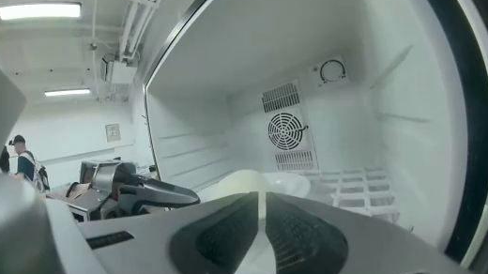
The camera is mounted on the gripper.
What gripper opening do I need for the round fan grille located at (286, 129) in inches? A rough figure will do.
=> 3 in.
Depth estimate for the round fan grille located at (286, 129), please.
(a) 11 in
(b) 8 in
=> (a)
